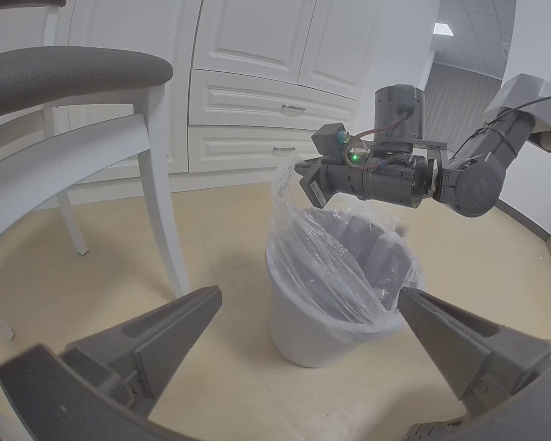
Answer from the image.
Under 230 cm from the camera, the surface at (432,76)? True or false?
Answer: False
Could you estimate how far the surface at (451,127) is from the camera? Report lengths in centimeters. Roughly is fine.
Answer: 406 cm from the camera.
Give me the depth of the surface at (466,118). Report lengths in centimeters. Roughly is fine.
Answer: About 363 cm from the camera.
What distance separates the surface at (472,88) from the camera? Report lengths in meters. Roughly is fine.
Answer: It's about 3.13 m away.
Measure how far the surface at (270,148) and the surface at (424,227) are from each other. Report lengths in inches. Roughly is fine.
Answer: Close to 32 in.
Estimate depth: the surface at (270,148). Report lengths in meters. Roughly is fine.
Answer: It's about 0.80 m away.
